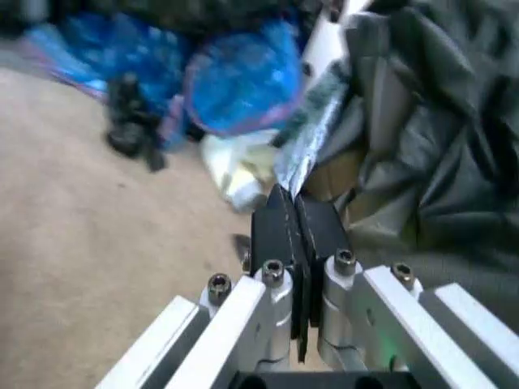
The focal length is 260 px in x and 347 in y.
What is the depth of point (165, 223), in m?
0.47
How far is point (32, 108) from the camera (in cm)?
47.7
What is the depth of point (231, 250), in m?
0.51
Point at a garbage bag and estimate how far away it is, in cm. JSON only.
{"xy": [242, 88], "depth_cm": 57.6}
